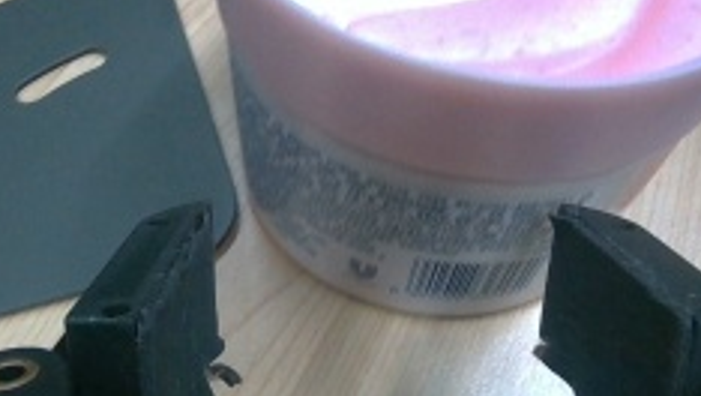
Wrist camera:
From this vantage point, how far off is the spot at pixel (160, 43)? Measure in inches. Round it.
7
How far from the camera would you say the spot at pixel (573, 175) is? Measure in inches. Round it.
4
Is the spot at pixel (360, 154) nearer to the camera than the spot at pixel (522, 373), or the other way round?
spot at pixel (360, 154)
Estimate the camera's range to the spot at pixel (651, 208). Measure in inches. Round it.
6
